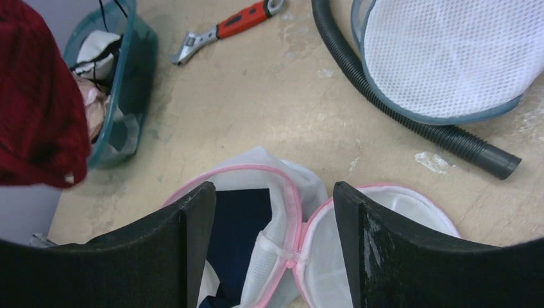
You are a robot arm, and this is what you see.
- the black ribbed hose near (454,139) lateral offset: 17 cm to the right
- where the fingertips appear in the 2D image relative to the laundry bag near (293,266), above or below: above
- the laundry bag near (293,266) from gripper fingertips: 15 cm
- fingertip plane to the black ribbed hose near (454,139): 9 cm
